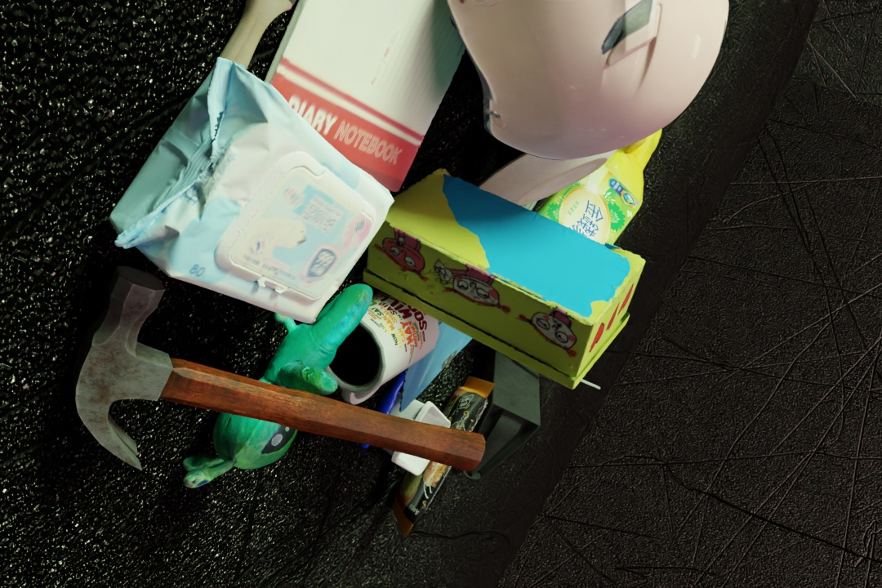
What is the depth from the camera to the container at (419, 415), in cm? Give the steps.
Edges: (431, 402), (395, 464)
True size across the view ≈ 8.8 cm
Size in pixels = √((431 - 395)² + (464 - 402)²) = 72 px
Focal length ≈ 750 px
Depth = focal length × true size / size in pixels = 750 × 8.8 / 72 = 91.7 cm
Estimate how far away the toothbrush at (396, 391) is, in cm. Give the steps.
Edges: (432, 339), (361, 447)
True size across the view ≈ 14.8 cm
Size in pixels = √((432 - 361)² + (447 - 339)²) = 129 px
Depth = focal length × true size / size in pixels = 750 × 14.8 / 129 = 86.0 cm
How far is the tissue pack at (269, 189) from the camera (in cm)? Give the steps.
Edges: (159, 141), (350, 272)
True size across the view ≈ 13.9 cm
Size in pixels = √((350 - 159)² + (272 - 141)²) = 232 px
Depth = focal length × true size / size in pixels = 750 × 13.9 / 232 = 44.9 cm
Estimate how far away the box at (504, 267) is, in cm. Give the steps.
Edges: (389, 208), (621, 329)
True size across the view ≈ 23.1 cm
Size in pixels = √((621 - 389)² + (329 - 208)²) = 262 px
Depth = focal length × true size / size in pixels = 750 × 23.1 / 262 = 66.1 cm
